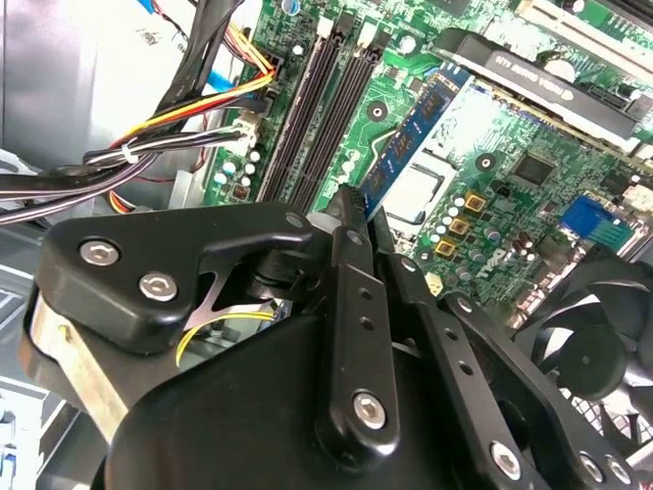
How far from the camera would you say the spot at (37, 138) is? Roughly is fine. around 27 cm
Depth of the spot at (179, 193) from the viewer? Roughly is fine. around 27 cm
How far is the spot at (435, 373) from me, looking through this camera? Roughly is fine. around 8 cm
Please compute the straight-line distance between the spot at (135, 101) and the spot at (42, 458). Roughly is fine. around 21 cm
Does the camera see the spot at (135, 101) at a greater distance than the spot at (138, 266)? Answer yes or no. yes
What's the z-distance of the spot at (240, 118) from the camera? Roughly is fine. around 22 cm
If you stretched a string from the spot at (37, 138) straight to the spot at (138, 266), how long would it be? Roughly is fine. around 26 cm
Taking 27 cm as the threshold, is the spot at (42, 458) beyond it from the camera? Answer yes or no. no
